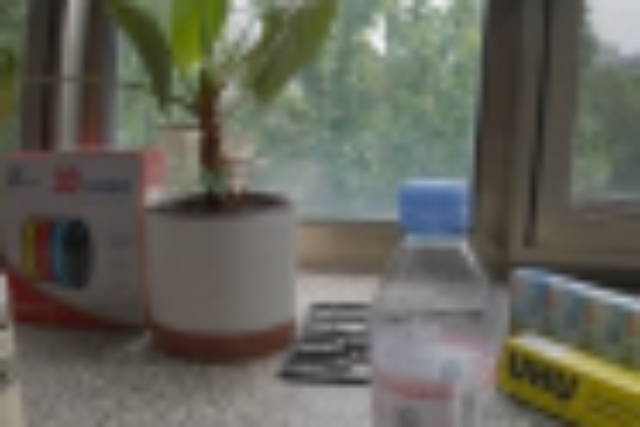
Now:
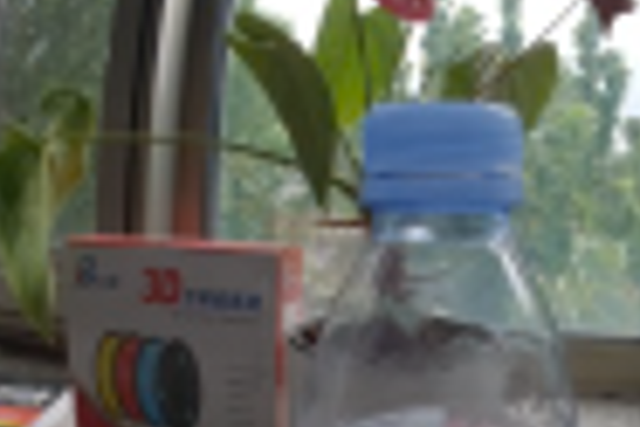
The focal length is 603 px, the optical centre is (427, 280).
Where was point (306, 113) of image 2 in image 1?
[154, 54]
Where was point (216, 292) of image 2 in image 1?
[102, 182]
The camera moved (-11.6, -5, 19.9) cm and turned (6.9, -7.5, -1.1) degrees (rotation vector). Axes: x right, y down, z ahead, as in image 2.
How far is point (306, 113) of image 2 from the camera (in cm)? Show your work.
Match in image 1: (154, 54)
Lens distortion: too large to triangulate
Depth by eye ≈ 38.7 cm
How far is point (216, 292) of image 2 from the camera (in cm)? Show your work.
Match in image 1: (102, 182)
Lens distortion: too large to triangulate
Depth by eye ≈ 44.9 cm
